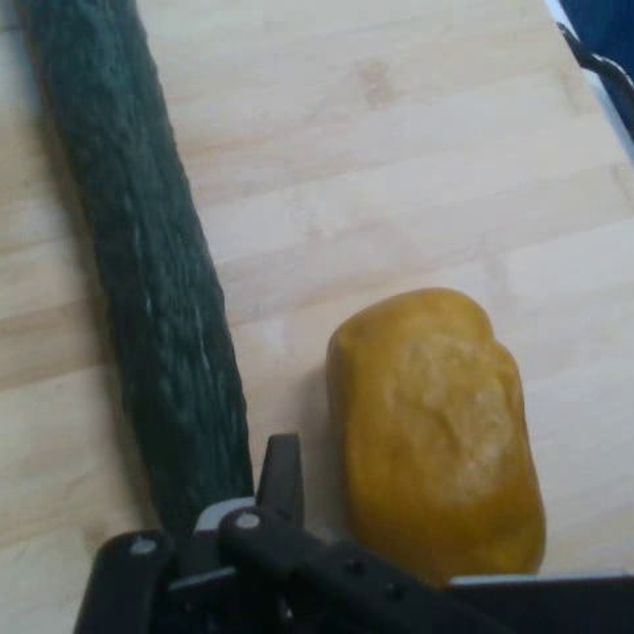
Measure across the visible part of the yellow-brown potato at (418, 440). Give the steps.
True size ≈ 5.2 cm
Edges: (342, 453), (525, 422)
Apparent size = √((525 − 342)² + (453 − 422)²) = 186 px
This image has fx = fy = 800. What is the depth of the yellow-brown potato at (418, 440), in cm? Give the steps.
Distance from the camera = focal length × true size / apparent size = 800 × 5.2 / 186 = 22.4 cm
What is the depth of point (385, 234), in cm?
29.0
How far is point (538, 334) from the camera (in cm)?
28.1
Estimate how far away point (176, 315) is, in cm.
23.6
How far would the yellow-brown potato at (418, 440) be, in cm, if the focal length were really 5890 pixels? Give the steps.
Distance from the camera = focal length × true size / apparent size = 5890 × 5.2 / 186 = 164.7 cm
